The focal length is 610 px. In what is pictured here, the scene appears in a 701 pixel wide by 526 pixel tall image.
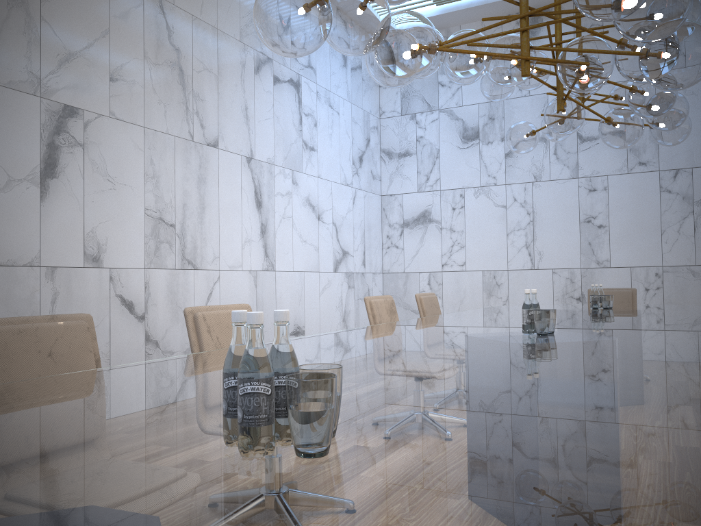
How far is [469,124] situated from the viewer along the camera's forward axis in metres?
9.14

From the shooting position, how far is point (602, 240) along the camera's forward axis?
8245 millimetres

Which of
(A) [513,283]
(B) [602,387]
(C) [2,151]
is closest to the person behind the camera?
(B) [602,387]

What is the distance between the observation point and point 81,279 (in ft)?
15.6

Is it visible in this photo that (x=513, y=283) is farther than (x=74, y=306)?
Yes

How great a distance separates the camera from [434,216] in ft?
30.7

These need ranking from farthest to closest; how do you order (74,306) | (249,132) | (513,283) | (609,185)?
(513,283)
(609,185)
(249,132)
(74,306)

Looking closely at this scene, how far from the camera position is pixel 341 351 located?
7.54ft

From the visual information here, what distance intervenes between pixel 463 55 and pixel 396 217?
20.3 feet

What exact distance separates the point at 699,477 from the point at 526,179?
8354 millimetres

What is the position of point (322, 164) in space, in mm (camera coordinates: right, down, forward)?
(-372, -1318, 8144)

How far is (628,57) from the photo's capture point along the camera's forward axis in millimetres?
2847

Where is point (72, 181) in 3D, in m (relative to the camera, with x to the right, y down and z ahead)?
(-2.15, -0.63, 4.70)

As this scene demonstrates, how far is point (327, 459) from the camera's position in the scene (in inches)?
34.6

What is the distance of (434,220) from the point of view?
30.7 ft

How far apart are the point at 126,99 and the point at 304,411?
196 inches

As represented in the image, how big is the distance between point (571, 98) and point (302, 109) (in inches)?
175

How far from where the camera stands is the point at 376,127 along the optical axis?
970 centimetres

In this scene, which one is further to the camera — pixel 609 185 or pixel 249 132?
pixel 609 185

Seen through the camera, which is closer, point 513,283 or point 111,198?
point 111,198

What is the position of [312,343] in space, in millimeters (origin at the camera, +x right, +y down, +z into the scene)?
(-163, 346, 2611)

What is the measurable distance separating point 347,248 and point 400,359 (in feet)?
22.1

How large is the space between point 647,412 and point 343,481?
69cm
